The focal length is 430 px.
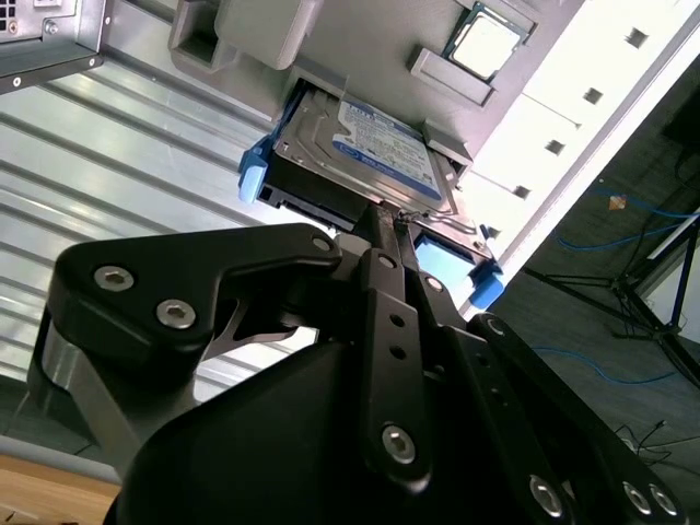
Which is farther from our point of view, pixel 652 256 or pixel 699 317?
pixel 699 317

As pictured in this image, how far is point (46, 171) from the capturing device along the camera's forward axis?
0.334 metres

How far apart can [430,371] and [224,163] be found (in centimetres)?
27.3

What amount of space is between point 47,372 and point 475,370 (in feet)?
0.268

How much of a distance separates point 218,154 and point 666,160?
1.219 metres

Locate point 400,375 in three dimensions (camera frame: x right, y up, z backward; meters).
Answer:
(0.010, -0.021, -0.079)

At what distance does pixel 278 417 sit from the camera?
0.067 m

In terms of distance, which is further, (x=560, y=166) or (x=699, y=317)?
(x=699, y=317)

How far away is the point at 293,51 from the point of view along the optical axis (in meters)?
0.155

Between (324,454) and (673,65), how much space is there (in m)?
0.343

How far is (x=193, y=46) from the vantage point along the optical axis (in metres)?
0.252

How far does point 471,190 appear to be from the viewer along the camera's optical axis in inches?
13.06

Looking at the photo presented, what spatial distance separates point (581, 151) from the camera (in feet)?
1.026

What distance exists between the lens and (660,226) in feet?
3.926

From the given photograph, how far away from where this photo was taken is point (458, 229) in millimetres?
190

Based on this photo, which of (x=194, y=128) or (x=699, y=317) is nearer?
(x=194, y=128)

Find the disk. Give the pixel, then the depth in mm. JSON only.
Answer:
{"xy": [366, 149], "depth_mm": 210}

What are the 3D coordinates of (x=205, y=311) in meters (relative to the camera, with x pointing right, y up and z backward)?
(-0.025, -0.009, -0.076)
